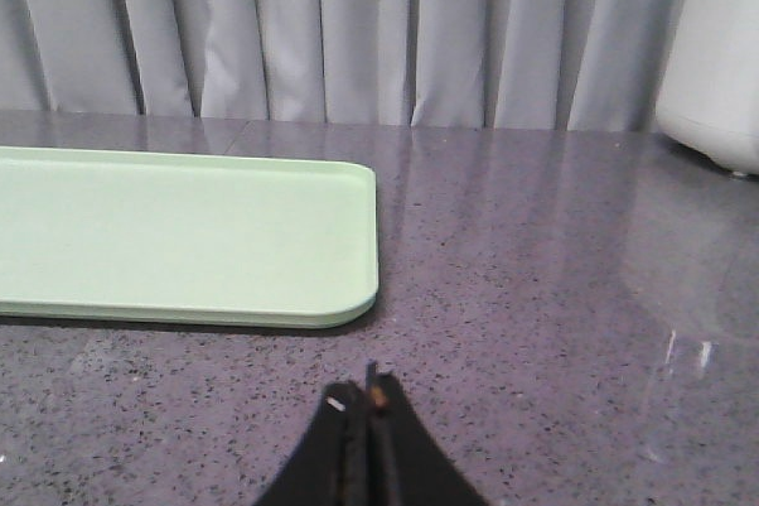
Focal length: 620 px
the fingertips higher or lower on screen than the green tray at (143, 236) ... Lower.
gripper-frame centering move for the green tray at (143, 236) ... Left 0.138 m; down 0.056 m.
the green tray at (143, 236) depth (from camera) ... 0.398 m.
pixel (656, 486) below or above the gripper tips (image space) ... Below.
